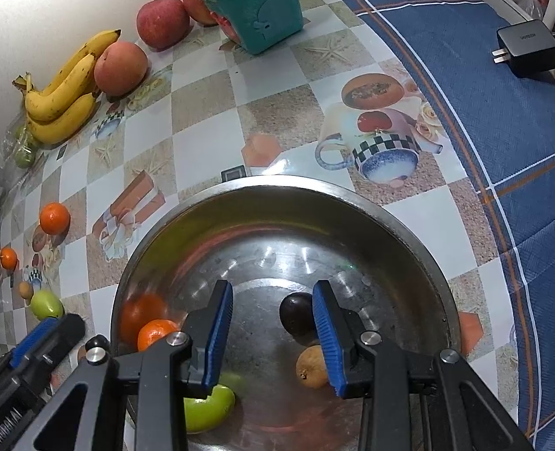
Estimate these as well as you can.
Operator: What's the camera depth reading for pixel 267,75? Report lengths in inches.
Robot: 8.8 inches
Operator: What's the camera depth reading for the brown fruit at 313,366? Report lengths in inches.
Robot: 5.4 inches
Operator: What's the camera depth reading for the plum at 295,313? Report lengths in inches.
Robot: 5.9 inches
